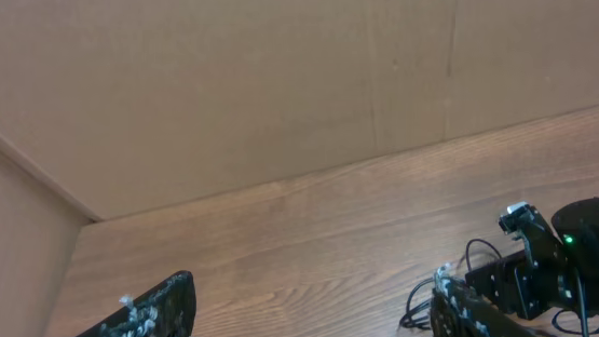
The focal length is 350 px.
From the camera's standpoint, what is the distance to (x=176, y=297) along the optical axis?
84 mm

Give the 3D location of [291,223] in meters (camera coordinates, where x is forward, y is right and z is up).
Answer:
(0.727, -0.014, -0.112)

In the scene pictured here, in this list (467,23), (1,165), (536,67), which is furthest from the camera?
(1,165)

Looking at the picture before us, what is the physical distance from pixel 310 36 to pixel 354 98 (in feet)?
0.503

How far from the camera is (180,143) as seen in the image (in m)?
0.703

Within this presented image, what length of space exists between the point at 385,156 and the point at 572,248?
454 mm

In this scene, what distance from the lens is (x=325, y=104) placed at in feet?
2.155

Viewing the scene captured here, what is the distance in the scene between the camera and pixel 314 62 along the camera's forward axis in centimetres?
59.0

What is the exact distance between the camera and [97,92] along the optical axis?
604mm

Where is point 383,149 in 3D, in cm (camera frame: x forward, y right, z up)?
(76.4, 18.6, 4.2)

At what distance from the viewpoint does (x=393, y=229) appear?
0.659 meters

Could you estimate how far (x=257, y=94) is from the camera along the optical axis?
0.631 m

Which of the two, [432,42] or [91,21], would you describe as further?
[432,42]

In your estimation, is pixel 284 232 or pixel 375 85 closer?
pixel 375 85

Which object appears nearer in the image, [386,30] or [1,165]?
[386,30]

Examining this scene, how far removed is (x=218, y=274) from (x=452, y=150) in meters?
0.547

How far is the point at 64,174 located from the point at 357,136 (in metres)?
0.613

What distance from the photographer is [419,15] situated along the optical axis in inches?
21.23

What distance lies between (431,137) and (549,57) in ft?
0.845

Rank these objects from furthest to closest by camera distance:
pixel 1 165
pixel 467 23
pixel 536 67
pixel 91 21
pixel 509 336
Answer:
pixel 1 165, pixel 536 67, pixel 467 23, pixel 91 21, pixel 509 336

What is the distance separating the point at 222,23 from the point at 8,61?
334 mm

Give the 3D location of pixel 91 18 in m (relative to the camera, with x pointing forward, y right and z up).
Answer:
(0.512, -0.296, 0.213)

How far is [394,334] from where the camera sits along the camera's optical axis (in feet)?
1.792
